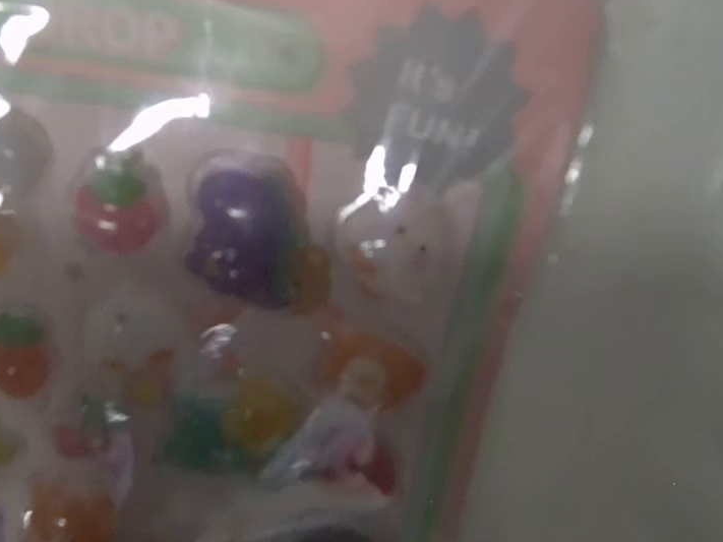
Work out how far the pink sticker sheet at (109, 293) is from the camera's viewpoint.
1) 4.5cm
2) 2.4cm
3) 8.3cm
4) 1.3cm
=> 3) 8.3cm
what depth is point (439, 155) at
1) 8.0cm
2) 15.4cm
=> 1) 8.0cm
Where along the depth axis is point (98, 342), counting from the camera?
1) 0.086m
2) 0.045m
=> 1) 0.086m
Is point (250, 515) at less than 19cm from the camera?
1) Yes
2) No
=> 1) Yes
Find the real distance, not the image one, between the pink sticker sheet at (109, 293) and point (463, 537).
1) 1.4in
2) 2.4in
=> 2) 2.4in
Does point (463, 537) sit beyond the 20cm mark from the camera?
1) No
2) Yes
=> 1) No
